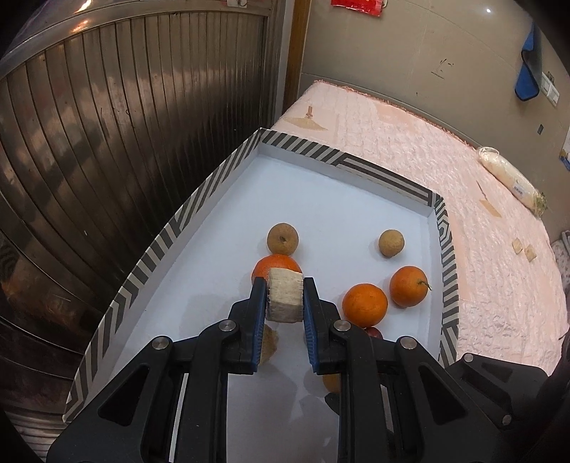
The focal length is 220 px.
Input: What's the distance from my viewpoint to pixel (146, 272)?
Output: about 0.123 m
Input: Camera-to-pixel (161, 74) range?
Output: about 0.201 m
Input: Distance of pixel (428, 96) from the lens?
Output: about 0.517 m
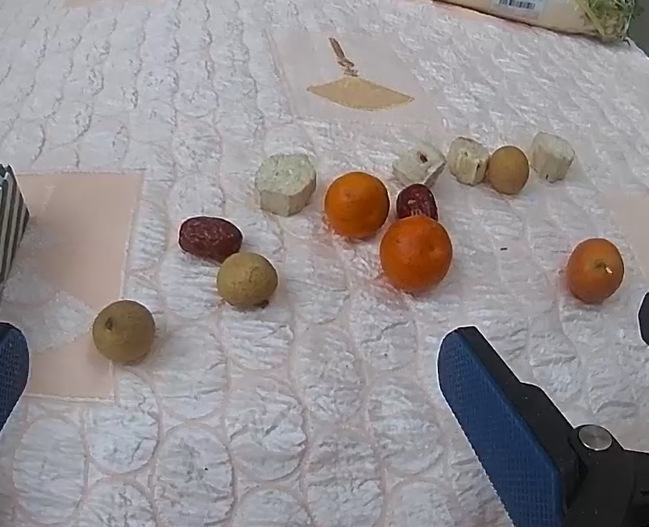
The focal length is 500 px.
Input: What's the distance from my viewpoint to pixel (626, 211)?
Output: about 0.295 m
Input: Camera-to-pixel (270, 500) range?
Output: about 0.164 m
Input: Distance of pixel (380, 110) from the lens?
Output: about 0.322 m
